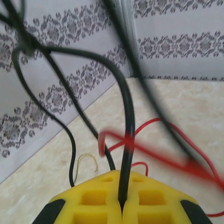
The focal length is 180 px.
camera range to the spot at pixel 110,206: 61 millimetres
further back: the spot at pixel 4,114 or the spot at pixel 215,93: the spot at pixel 215,93
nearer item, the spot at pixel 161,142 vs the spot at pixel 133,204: the spot at pixel 133,204
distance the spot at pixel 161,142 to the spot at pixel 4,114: 290 millimetres
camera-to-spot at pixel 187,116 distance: 378 millimetres
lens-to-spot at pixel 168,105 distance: 433 millimetres
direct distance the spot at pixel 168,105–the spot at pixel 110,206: 399 millimetres
